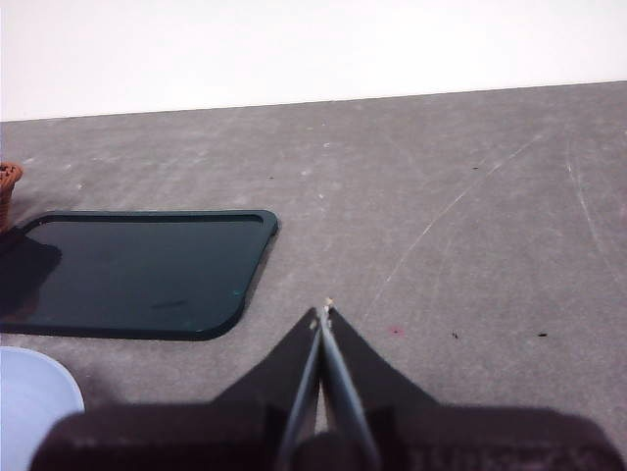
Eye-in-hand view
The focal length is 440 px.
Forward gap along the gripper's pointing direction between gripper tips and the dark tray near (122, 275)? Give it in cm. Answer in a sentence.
It's 22.6 cm.
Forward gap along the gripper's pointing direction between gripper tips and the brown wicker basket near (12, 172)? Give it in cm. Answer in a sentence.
It's 31.8 cm.
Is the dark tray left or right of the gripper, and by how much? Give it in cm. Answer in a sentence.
I'd say 16.4 cm left.
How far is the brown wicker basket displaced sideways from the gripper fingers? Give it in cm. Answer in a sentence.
It comes to 29.9 cm left.
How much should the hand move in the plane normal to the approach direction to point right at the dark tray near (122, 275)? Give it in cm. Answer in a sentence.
Move the gripper 16.4 cm left and 9.2 cm down.
